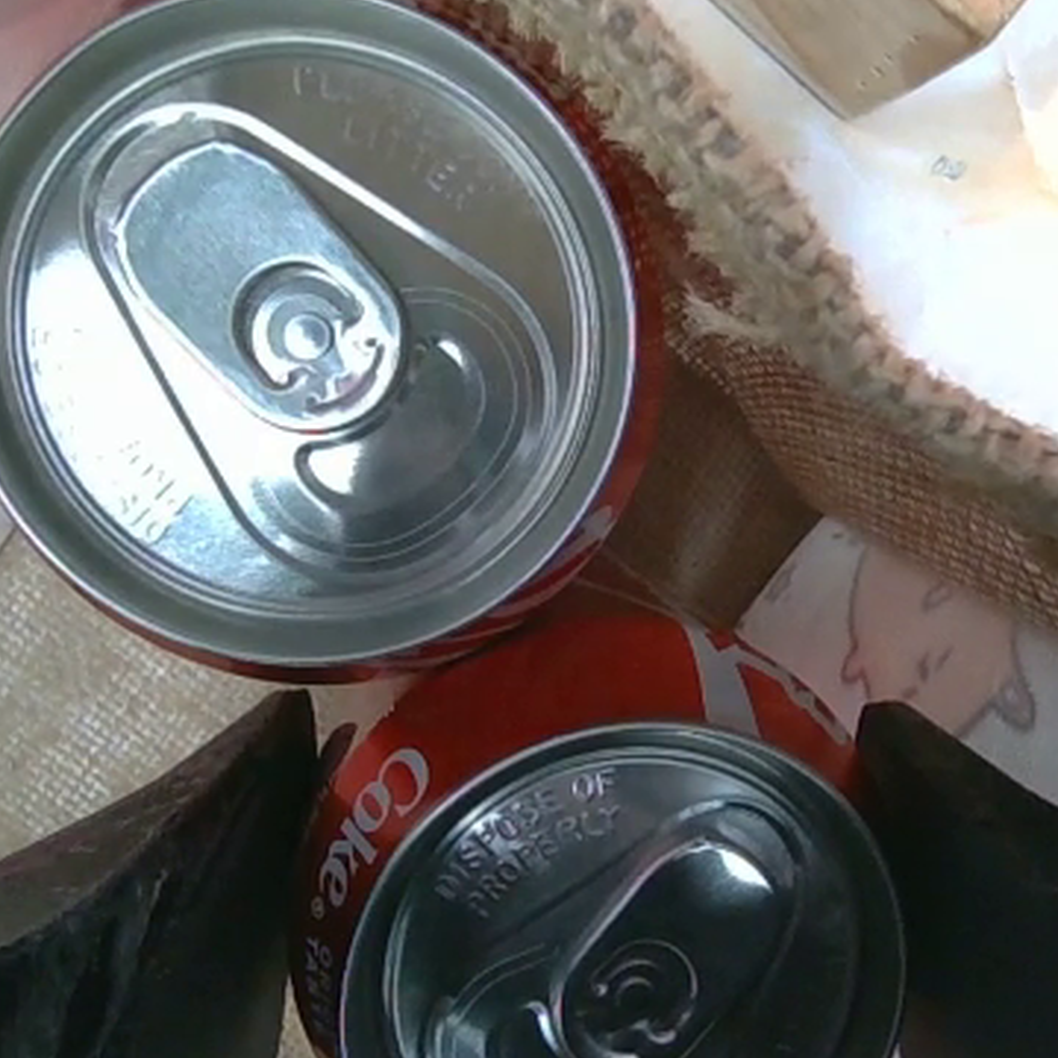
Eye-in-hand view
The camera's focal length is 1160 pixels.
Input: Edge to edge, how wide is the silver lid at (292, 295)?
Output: 5.2 cm
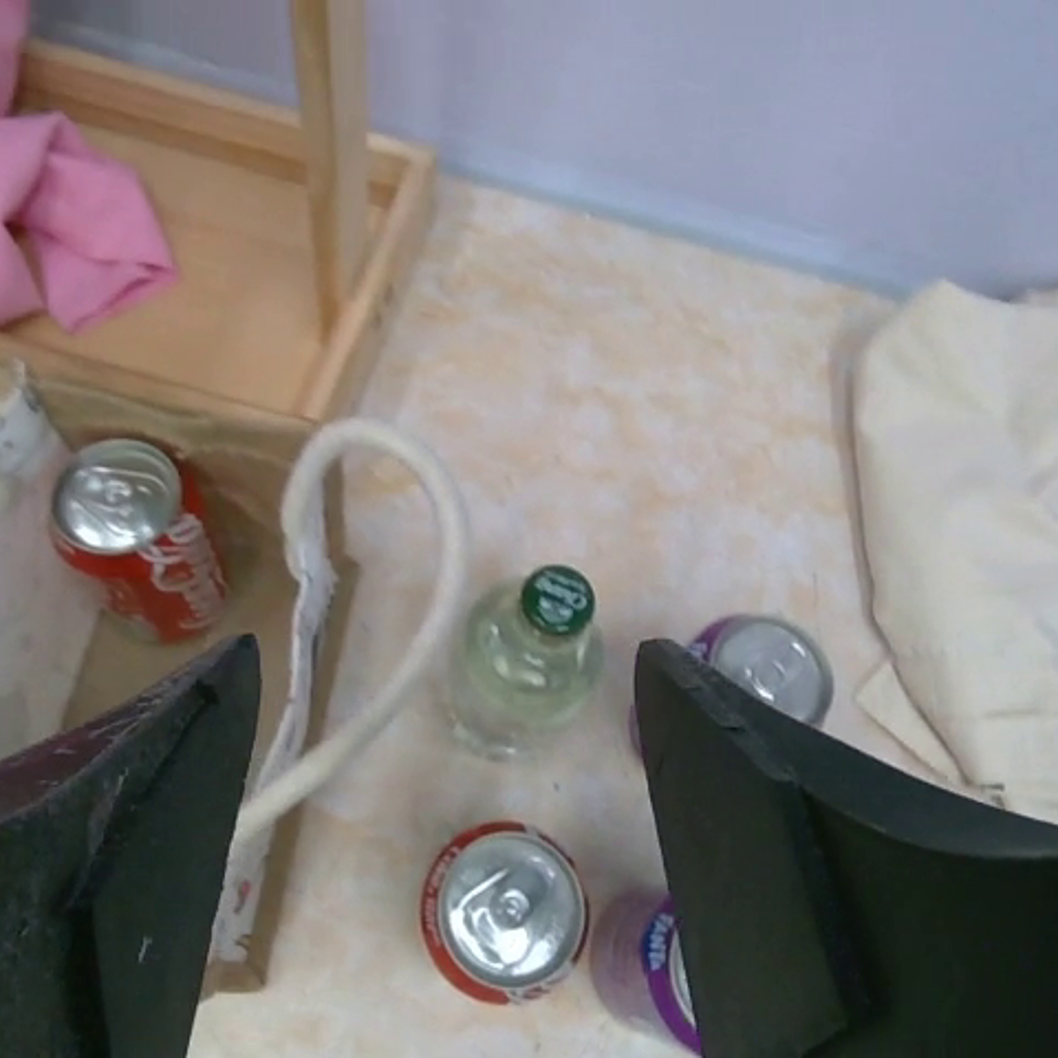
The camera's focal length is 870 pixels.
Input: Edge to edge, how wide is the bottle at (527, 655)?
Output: 6.4 cm
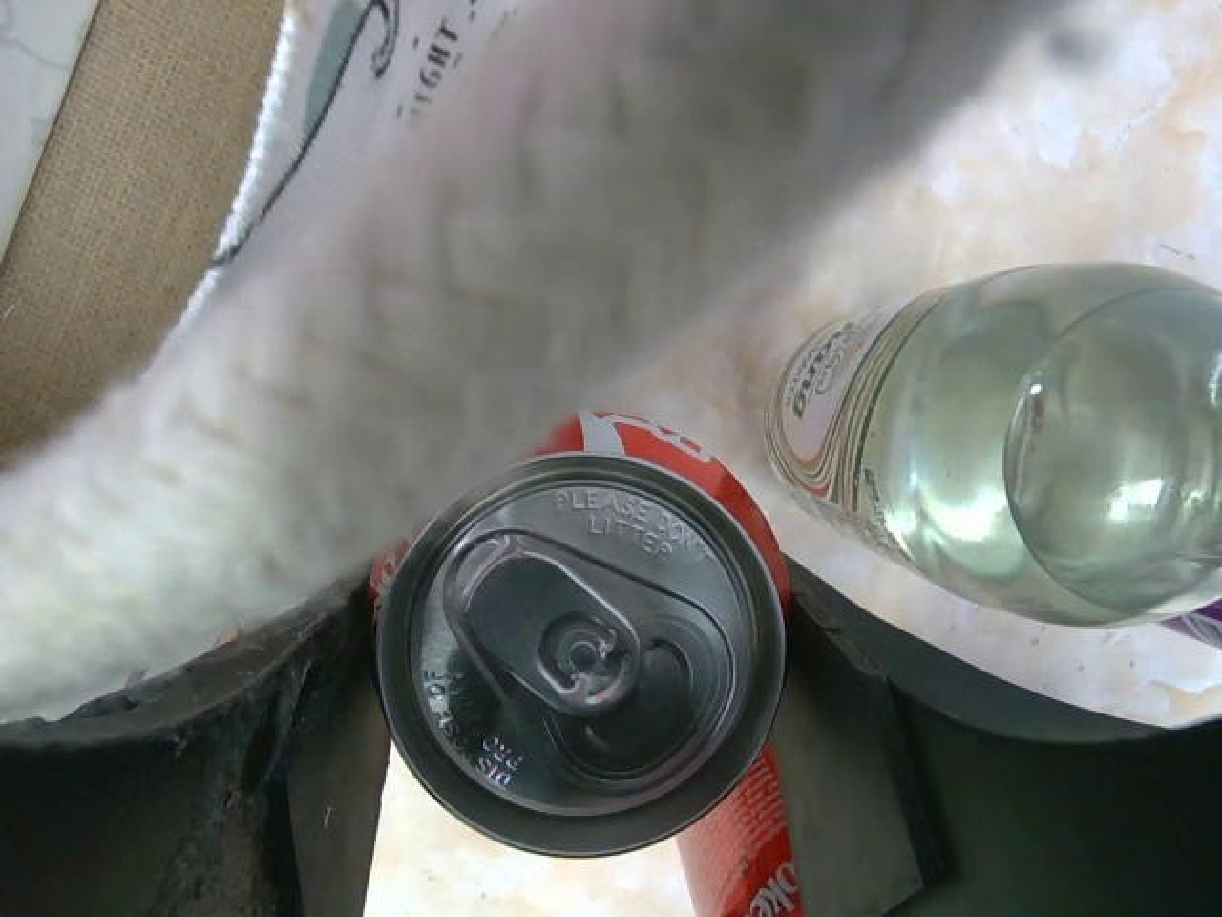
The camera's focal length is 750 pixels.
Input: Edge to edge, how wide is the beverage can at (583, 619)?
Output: 6.0 cm
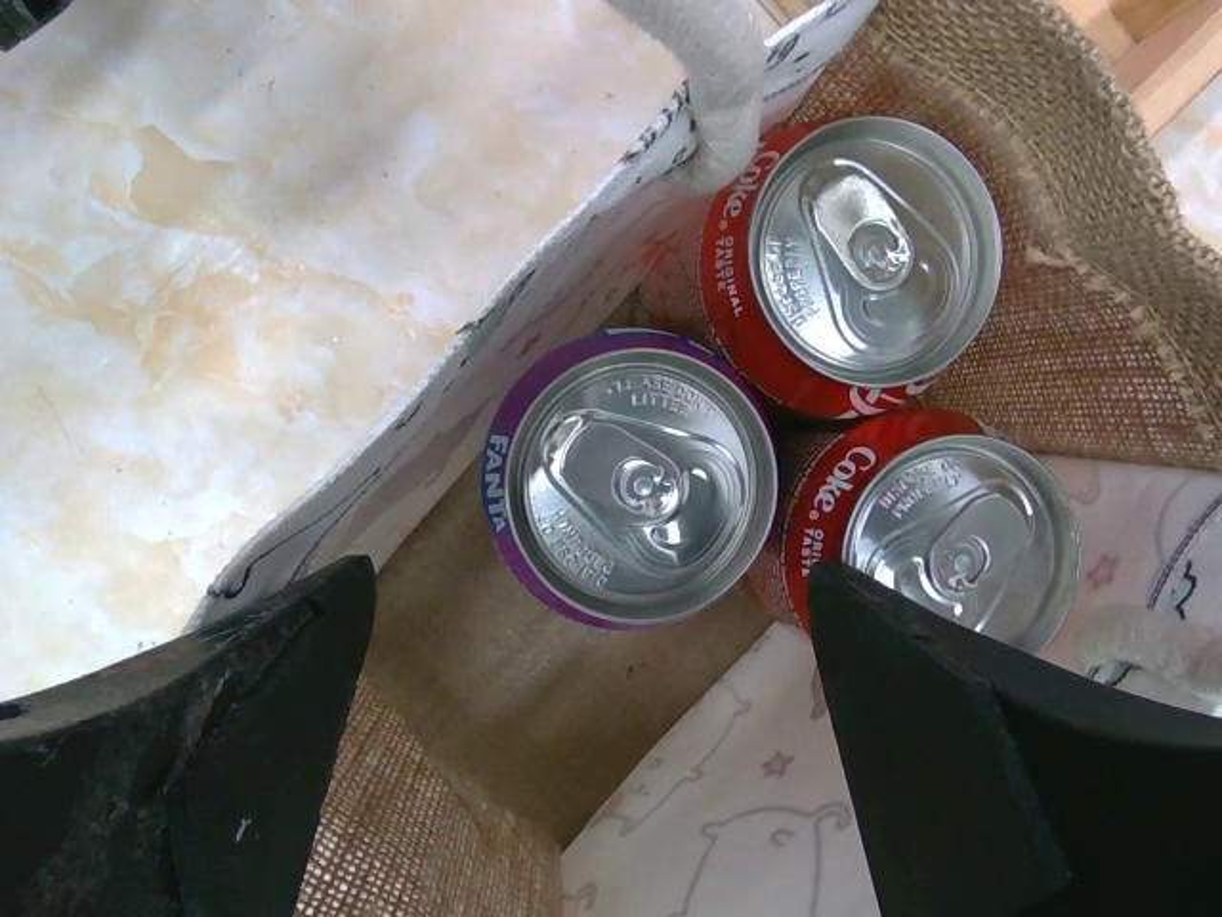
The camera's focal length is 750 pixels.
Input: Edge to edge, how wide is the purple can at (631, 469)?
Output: 5.8 cm
